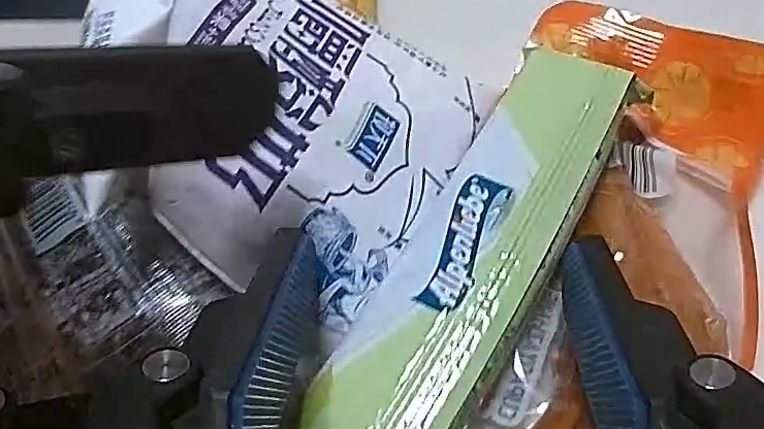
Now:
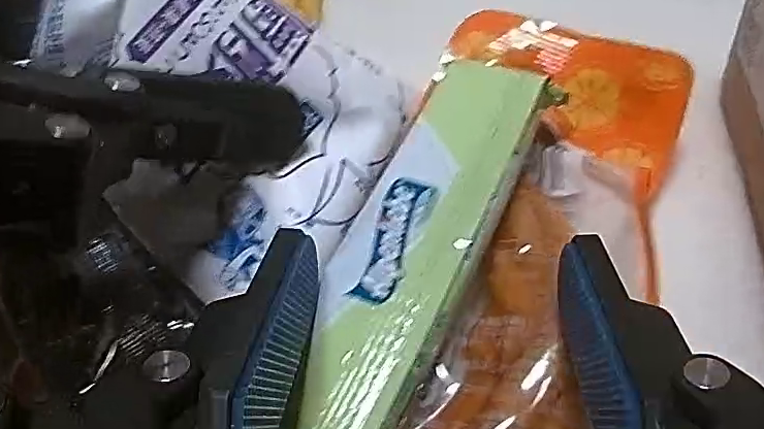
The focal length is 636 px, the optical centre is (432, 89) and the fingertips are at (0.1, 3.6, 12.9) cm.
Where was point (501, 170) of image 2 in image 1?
[584, 170]
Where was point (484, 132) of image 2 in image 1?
[566, 129]
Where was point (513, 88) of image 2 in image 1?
[597, 82]
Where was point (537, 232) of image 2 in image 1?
[629, 236]
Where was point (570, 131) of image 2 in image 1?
[659, 127]
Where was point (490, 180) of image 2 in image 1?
[573, 181]
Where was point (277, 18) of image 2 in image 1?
[324, 30]
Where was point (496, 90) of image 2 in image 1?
[579, 84]
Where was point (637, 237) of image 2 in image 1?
[734, 235]
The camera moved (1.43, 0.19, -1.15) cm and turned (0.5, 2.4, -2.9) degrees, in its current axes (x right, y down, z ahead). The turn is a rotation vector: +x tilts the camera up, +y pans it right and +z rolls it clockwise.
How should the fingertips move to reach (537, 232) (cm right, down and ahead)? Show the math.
Match in image 1: (629, 236)
Lens distortion: too large to triangulate
Depth by eye ≈ 14.9 cm
Right of the camera ≈ 2.5 cm
Down from the camera ≈ 3.5 cm
From the fingertips = (right, down, depth) - fingertips = (2.5, 3.5, 14.9) - (0.1, 3.6, 12.9) = (2.4, -0.1, 2.0) cm
Between the fingers? no
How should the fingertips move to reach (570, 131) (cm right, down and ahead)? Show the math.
Match in image 1: (659, 127)
Lens distortion: too large to triangulate
Depth by eye ≈ 17.9 cm
Right of the camera = (x - centre x) · depth / focal length = (570 - 432) · 17.9 / 636 = 3.9 cm
Down from the camera = (y - centre y) · depth / focal length = (131 - 89) · 17.9 / 636 = 1.2 cm
From the fingertips = (right, down, depth) - fingertips = (3.9, 1.2, 17.9) - (0.1, 3.6, 12.9) = (3.8, -2.4, 5.0) cm
Between the fingers? no
